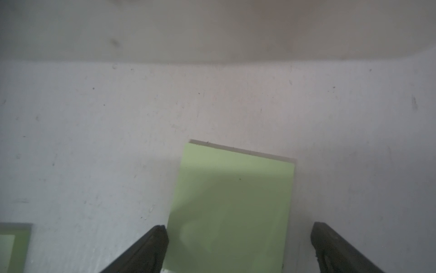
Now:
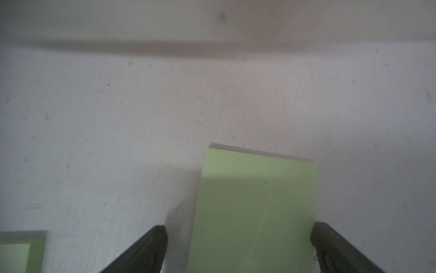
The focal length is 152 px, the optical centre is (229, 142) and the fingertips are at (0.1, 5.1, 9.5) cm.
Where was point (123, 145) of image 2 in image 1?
[104, 145]
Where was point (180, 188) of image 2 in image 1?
[155, 189]
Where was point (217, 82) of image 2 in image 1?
[196, 86]
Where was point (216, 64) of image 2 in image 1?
[195, 69]
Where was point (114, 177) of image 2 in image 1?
[94, 176]
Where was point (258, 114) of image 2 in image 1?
[234, 118]
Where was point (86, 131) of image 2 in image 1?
[70, 131]
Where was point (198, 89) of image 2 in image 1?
[176, 93]
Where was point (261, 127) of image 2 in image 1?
[236, 132]
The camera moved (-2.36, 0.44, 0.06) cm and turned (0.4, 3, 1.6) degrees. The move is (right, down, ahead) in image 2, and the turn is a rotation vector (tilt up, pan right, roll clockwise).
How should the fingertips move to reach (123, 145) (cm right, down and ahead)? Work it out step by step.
Same point in image 1: (104, 145)
Lens distortion: small
Corrected for the turn = (104, 145) rotated by (-0.4, -3, -1.6) degrees = (90, 150)
Disparity in x = 90 − 123 = -33 px
Pixels from centre = 90 − 229 = -139 px
Depth = (focal length × move right − pixels from centre × move ahead) ÷ disparity = (152 × (-2.36) − (-139) × 0.06) ÷ (-33) = (-358.72 − (-8.34)) ÷ (-33) = -350.38 ÷ (-33) = 10.6 cm
Right of the camera = (x − centre x) × depth ÷ focal length = (123 − 229) × 10.6 ÷ 152 = -7.4 cm
Down from the camera = (y − centre y) × depth ÷ focal length = (145 − 142) × 10.6 ÷ 152 = 0.2 cm
From the fingertips = (right, down, depth) − fingertips = (-7.4, 0.2, 10.6) − (0.1, 5.1, 9.5) = (-7.5, -4.9, 1.1) cm
Would the fingertips close on that exact spot? no
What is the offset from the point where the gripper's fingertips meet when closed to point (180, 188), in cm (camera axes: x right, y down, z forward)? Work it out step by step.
Same point in image 1: (155, 189)
Lens distortion: small
Corrected for the turn = (155, 189) rotated by (-0.4, -3, -1.6) degrees = (146, 194)
Disparity in x = 146 − 180 = -34 px
Pixels from centre = 146 − 229 = -83 px
Depth = (focal length × move right − pixels from centre × move ahead) ÷ disparity = (152 × (-2.36) − (-83) × 0.06) ÷ (-34) = (-358.72 − (-4.98)) ÷ (-34) = -353.74 ÷ (-34) = 10.4 cm
Right of the camera ≈ -3.4 cm
Down from the camera ≈ 2.9 cm
From the fingertips = (right, down, depth) − fingertips = (-3.4, 2.9, 10.4) − (0.1, 5.1, 9.5) = (-3.5, -2.2, 0.9) cm
Would the fingertips close on that exact spot? no
